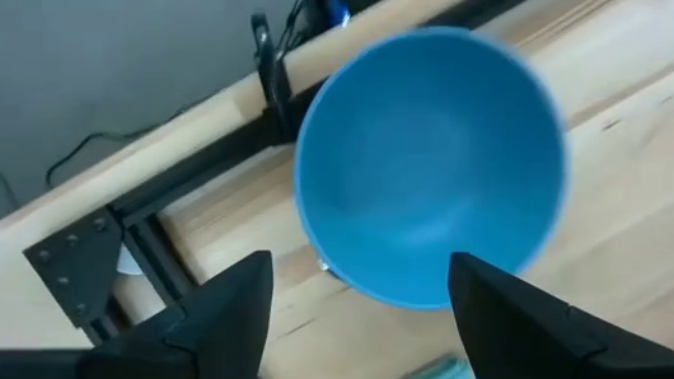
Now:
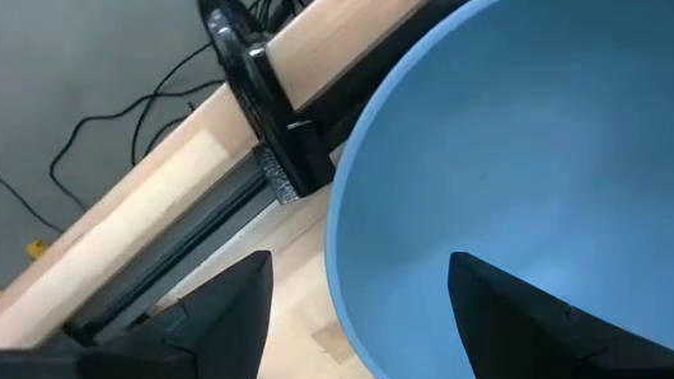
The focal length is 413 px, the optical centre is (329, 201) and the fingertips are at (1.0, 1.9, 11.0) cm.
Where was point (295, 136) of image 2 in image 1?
[290, 108]
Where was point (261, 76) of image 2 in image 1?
[279, 66]
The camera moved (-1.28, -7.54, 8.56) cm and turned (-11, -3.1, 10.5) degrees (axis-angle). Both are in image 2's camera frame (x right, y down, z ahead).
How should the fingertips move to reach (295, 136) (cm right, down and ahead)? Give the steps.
Same point in image 1: (290, 108)
Lens distortion: small
With the camera's turn undone = (290, 108) rotated by (11, 3.1, -10.5) degrees = (286, 28)
Disparity in y = 28 − 136 = -108 px
Pixels from centre = 28 − 201 = -173 px
Depth = (focal length × move down − pixels from centre × move ahead) / disparity = (413 × (-7.54) − (-173) × 8.56) / (-108) = (-3114.02 − (-1480.88)) / (-108) = -1633.14 / (-108) = 15.1 cm
Right of the camera = (x − centre x) × depth / focal length = (295 − 329) × 15.1 / 413 = -1.2 cm
Down from the camera = (y − centre y) × depth / focal length = (136 − 201) × 15.1 / 413 = -2.4 cm
From the fingertips = (right, down, depth) − fingertips = (-1.2, -2.4, 15.1) − (1.0, 1.9, 11.0) = (-2.2, -4.3, 4.1) cm
Is that point where the fingertips would close? no
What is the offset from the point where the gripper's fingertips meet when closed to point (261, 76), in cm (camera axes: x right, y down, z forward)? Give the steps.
Same point in image 1: (279, 66)
Lens distortion: small
With the camera's turn undone = (279, 66) rotated by (11, 3.1, -10.5) degrees = (265, -16)
Disparity in y = -16 − 76 = -92 px
Pixels from centre = -16 − 201 = -217 px
Depth = (focal length × move down − pixels from centre × move ahead) / disparity = (413 × (-7.54) − (-217) × 8.56) / (-92) = (-3114.02 − (-1857.52)) / (-92) = -1256.5 / (-92) = 13.7 cm
Right of the camera = (x − centre x) × depth / focal length = (261 − 329) × 13.7 / 413 = -2.3 cm
Down from the camera = (y − centre y) × depth / focal length = (76 − 201) × 13.7 / 413 = -4.1 cm
From the fingertips = (right, down, depth) − fingertips = (-2.3, -4.1, 13.7) − (1.0, 1.9, 11.0) = (-3.3, -6.0, 2.7) cm
Is that point where the fingertips would close? no
